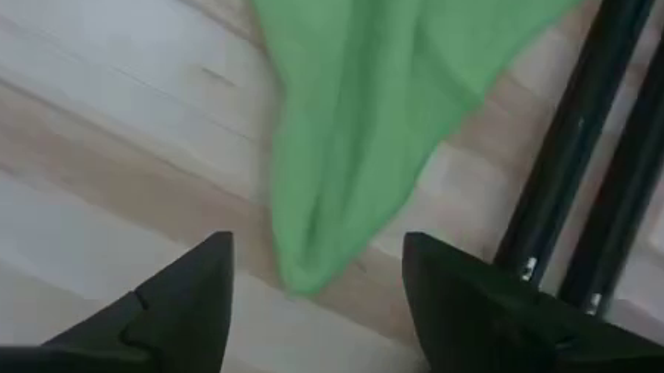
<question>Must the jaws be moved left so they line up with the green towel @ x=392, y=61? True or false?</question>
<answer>False</answer>
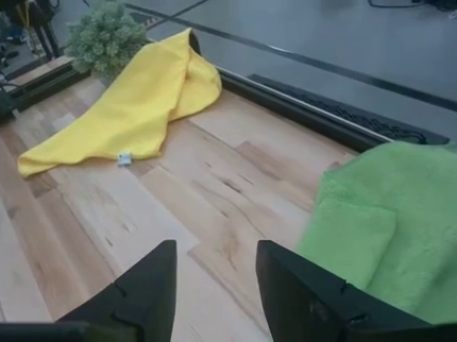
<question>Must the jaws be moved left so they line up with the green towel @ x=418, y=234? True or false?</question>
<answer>False</answer>
